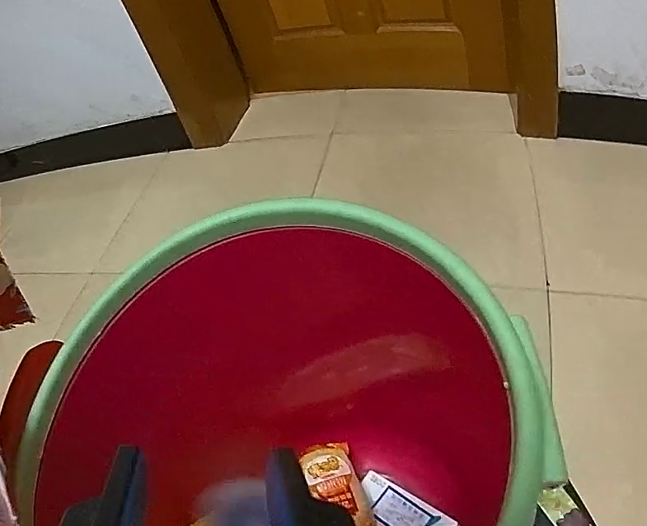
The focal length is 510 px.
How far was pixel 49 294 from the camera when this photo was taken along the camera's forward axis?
1.122 m

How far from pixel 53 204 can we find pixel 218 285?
1.389 meters

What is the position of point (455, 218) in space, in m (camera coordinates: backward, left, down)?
(-1.011, -0.271, -0.093)

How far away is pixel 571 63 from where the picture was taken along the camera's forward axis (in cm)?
99.0

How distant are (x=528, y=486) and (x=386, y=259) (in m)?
0.130

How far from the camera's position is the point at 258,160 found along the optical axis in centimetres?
129.9

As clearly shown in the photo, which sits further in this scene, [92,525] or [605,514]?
[605,514]

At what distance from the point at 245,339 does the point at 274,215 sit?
0.294 ft

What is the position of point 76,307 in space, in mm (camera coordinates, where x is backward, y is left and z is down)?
(-1069, 567, 96)

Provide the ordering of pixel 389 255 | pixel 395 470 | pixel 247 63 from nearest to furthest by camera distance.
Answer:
1. pixel 389 255
2. pixel 395 470
3. pixel 247 63

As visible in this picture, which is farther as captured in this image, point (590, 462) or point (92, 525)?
point (590, 462)

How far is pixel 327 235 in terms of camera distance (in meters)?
0.257

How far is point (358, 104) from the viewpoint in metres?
1.381

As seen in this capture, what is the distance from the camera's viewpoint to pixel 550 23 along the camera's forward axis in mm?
923

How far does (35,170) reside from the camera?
159.2 centimetres

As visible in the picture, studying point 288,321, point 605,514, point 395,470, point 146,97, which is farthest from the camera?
point 146,97

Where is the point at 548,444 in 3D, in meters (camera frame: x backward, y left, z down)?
(-0.161, -0.084, 0.060)

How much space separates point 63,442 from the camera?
234 mm

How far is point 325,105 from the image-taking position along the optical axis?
1.414m

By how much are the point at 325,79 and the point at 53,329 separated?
3.342ft

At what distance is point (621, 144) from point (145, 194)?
1.256 metres

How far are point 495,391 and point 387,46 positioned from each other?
4.233ft

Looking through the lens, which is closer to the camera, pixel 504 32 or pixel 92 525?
pixel 92 525
